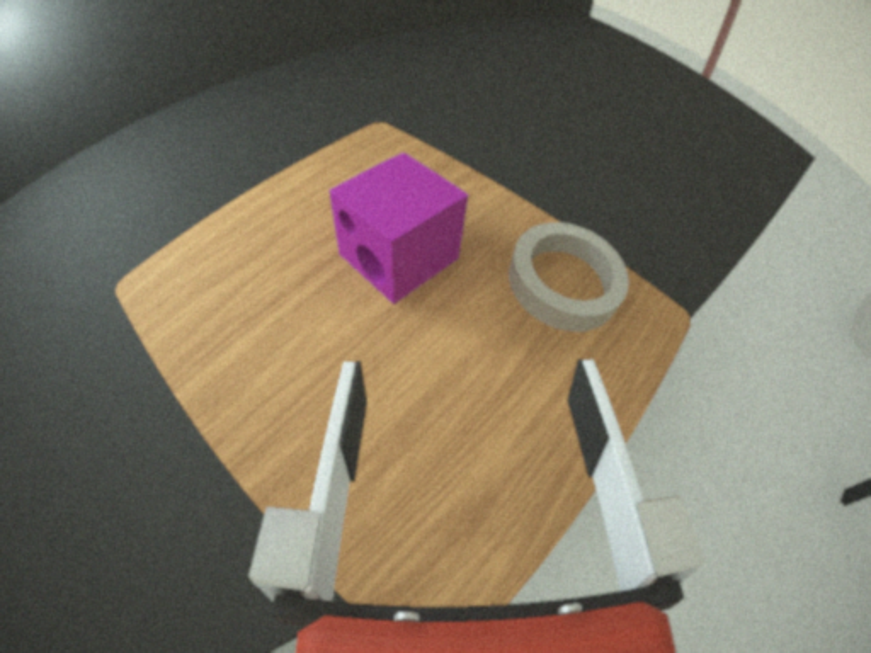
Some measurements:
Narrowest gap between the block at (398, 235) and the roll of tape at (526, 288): 46 mm
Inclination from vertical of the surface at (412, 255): 0°
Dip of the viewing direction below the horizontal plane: 57°
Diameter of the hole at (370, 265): 37 mm
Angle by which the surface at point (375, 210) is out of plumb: 90°
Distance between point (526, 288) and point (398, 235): 115 mm
